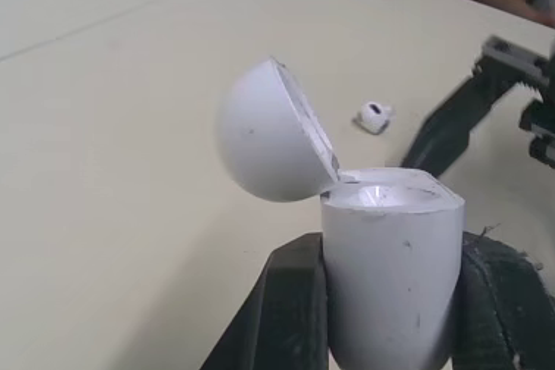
If the earbud case at 389,294 were shoved to the right across the picture, would it head toward the middle or the edge?
Answer:
The edge
Where, left or right, would the earbud case at 389,294 be in a left-right mirrored copy of the picture?
Answer:
Left
